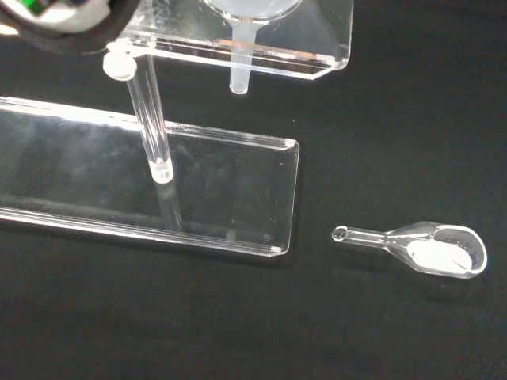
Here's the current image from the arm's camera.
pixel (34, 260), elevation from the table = 0 millimeters
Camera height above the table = 323 millimeters
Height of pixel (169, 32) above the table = 183 millimeters
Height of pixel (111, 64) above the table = 155 millimeters
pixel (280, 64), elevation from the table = 179 millimeters
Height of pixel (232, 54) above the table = 180 millimeters
